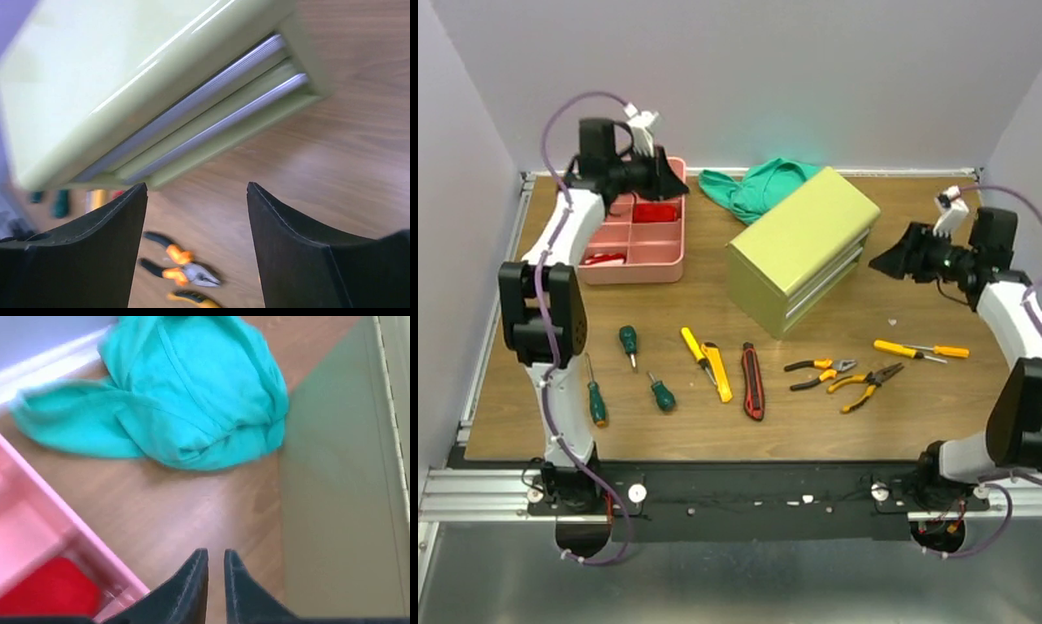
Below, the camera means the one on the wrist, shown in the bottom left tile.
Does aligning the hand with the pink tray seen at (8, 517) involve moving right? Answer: no
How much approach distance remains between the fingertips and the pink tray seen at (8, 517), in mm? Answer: 103
